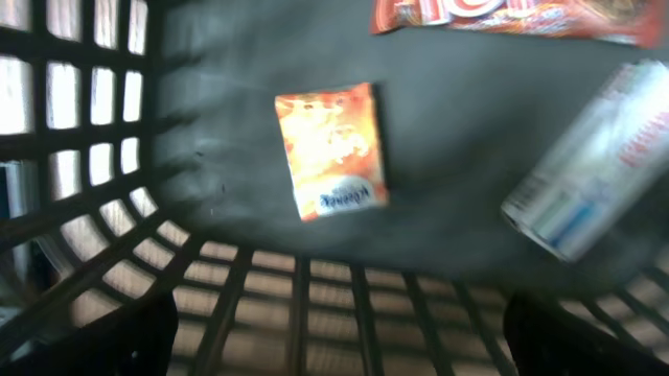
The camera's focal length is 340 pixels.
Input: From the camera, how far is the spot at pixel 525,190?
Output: Approximately 233 mm.
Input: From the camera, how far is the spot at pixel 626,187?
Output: Approximately 218 mm.
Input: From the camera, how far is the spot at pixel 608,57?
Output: Approximately 218 mm.
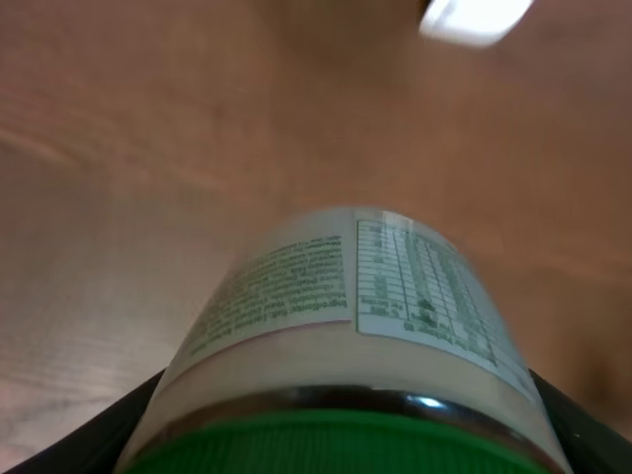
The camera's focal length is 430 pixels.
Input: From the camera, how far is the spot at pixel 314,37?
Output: Approximately 379 mm.
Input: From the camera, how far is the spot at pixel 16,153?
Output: Approximately 334 mm.
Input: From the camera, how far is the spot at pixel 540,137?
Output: Approximately 436 mm.
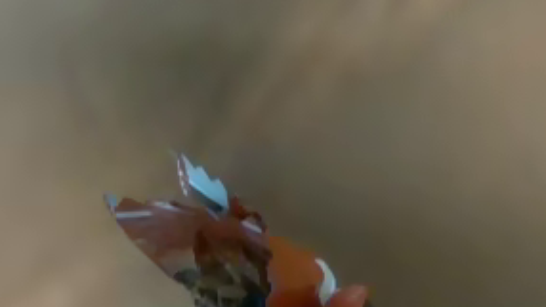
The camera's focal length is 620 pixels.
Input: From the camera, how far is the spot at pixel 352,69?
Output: Approximately 276 mm.
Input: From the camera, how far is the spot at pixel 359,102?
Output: Approximately 271 mm.
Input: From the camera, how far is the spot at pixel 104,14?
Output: Approximately 303 mm.
